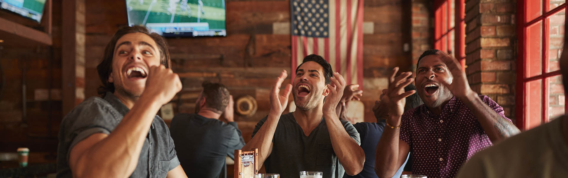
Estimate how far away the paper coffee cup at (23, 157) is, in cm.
316.2
